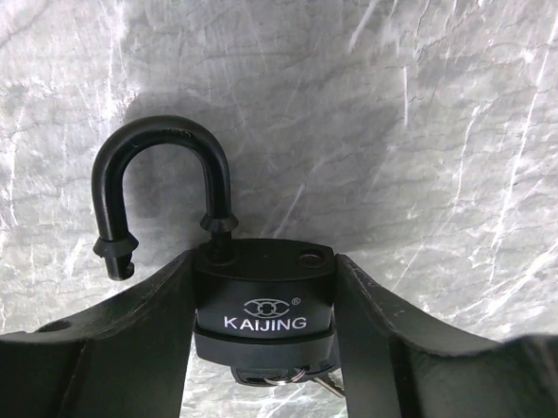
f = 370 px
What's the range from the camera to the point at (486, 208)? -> 0.153 metres
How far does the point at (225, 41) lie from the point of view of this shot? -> 0.108 metres
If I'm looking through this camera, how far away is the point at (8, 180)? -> 0.125 metres
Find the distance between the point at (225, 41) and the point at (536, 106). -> 0.110 metres
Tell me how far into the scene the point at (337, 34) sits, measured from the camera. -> 0.110 metres
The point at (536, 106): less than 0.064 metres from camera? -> no
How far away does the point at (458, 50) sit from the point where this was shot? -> 0.116 metres
